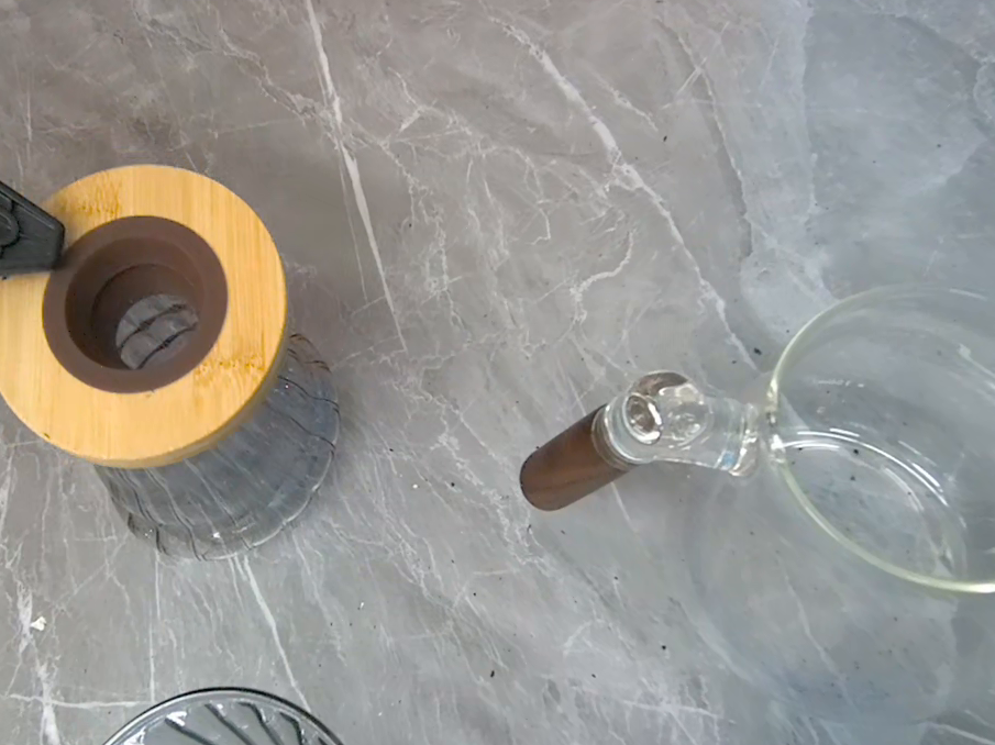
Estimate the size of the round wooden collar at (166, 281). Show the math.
Physical size ≈ 9.9 cm
Opposite edges: (55, 443), (230, 190)
Size in pixels = √((230 − 55)² + (443 − 190)²) = 308 px
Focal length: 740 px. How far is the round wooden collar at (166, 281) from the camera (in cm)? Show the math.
Distance = focal length × physical size ÷ size in pixels = 740 × 9.9 ÷ 308 = 23.8 cm
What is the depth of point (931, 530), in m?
0.269
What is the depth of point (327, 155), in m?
0.412
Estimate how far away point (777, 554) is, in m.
0.278
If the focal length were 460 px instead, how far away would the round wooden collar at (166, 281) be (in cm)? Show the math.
Distance = focal length × physical size ÷ size in pixels = 460 × 9.9 ÷ 308 = 14.8 cm
